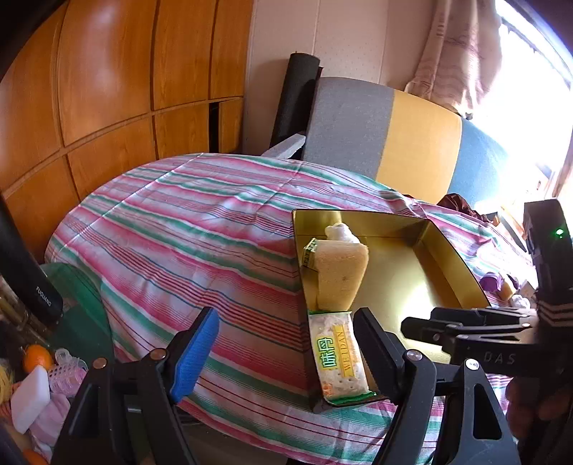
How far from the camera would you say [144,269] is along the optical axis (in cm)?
27.7

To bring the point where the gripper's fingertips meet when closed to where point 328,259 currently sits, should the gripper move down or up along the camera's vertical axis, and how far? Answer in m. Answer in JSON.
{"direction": "up", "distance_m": 0.026}

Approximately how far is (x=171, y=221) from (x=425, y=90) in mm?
1302

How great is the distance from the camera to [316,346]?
0.20 m

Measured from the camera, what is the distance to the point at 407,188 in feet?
3.02

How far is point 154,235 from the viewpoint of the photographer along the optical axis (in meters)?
0.34

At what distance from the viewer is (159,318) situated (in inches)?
8.88

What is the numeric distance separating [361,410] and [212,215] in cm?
37.9

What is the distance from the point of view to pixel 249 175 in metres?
0.53

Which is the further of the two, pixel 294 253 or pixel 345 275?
pixel 294 253

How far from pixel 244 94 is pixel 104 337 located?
1454 mm

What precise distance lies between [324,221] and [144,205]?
1.249 ft

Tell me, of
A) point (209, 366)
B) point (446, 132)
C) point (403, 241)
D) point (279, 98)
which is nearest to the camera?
point (209, 366)

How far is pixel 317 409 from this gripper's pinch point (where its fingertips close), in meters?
0.11

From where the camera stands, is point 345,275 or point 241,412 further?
point 345,275

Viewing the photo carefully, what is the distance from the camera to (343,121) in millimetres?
882

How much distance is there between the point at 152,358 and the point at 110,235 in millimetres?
386

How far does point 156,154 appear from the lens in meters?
0.72

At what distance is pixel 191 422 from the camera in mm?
154

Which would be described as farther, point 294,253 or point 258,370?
point 294,253

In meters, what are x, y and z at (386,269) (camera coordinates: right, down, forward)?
(0.161, 0.030, 0.322)

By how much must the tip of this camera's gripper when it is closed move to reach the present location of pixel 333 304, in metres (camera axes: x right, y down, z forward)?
(0.056, 0.027, 0.114)

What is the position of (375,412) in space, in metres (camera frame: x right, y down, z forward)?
(0.091, 0.164, 0.164)

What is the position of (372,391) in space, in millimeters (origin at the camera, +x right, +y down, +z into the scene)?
(90, 144, 177)

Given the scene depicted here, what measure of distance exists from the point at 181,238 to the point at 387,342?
342 millimetres

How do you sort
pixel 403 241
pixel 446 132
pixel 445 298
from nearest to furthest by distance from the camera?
1. pixel 445 298
2. pixel 403 241
3. pixel 446 132

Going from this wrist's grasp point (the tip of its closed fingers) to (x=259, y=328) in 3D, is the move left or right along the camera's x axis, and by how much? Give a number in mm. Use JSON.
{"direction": "left", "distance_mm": 28}
